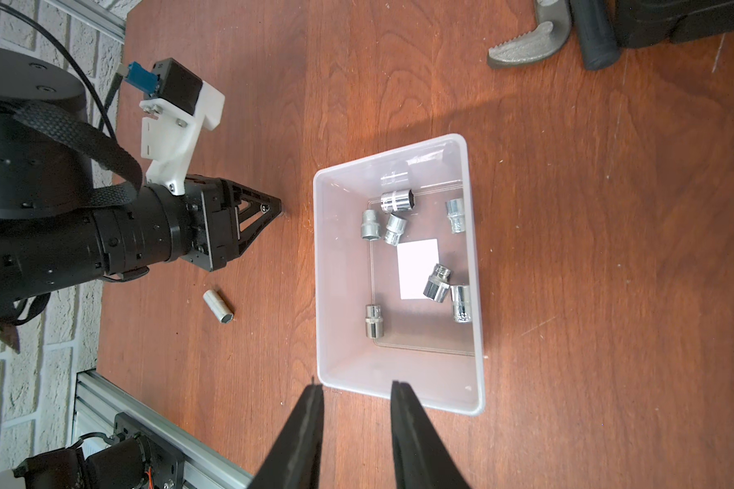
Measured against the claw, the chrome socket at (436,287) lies right.
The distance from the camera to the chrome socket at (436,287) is 214 mm.
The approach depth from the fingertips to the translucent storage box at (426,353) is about 104 mm.
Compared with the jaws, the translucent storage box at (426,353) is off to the right.
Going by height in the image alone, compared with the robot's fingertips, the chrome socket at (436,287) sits higher.
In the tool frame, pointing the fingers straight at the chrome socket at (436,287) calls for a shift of 59 mm right and 36 mm down.
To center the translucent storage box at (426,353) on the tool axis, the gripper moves 54 mm right and 89 mm down.
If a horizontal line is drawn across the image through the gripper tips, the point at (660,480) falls below it.
